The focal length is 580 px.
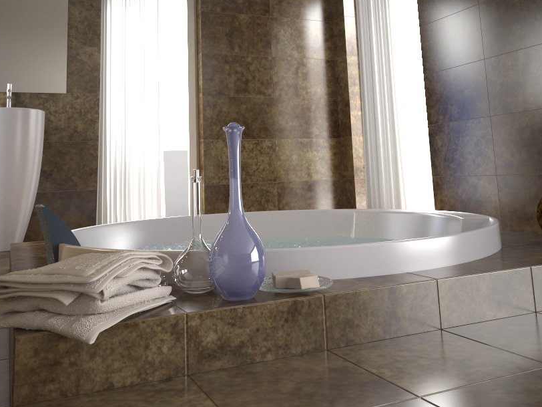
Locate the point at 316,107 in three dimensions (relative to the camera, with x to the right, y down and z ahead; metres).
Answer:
(0.40, -0.83, 5.05)

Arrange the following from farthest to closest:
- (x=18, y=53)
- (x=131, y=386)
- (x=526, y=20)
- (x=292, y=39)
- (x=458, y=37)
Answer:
(x=292, y=39) > (x=18, y=53) > (x=458, y=37) > (x=526, y=20) > (x=131, y=386)

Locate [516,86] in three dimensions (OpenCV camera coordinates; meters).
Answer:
(1.43, -0.67, 3.31)

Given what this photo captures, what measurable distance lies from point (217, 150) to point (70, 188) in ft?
3.80

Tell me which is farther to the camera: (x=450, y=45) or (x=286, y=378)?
(x=450, y=45)

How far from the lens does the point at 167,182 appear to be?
23.4 ft

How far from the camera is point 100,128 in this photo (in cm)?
426

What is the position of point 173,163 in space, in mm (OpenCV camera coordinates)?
(-1204, -492, 7160)

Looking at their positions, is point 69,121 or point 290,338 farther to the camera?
point 69,121

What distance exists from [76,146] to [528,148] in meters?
3.04

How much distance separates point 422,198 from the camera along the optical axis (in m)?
4.97

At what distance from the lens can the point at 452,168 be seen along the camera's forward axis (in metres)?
3.87

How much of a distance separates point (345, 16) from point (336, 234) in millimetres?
2515

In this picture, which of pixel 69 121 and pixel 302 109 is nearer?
pixel 69 121

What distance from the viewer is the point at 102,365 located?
123 centimetres

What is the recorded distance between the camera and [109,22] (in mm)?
4261

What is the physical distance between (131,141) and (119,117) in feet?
0.66

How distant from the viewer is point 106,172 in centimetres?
428

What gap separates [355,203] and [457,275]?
3.40m

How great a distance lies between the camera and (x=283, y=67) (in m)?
4.91

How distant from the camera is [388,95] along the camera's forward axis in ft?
14.3

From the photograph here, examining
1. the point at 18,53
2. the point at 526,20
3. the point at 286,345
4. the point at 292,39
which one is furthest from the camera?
the point at 292,39

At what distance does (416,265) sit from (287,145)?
3.31 metres
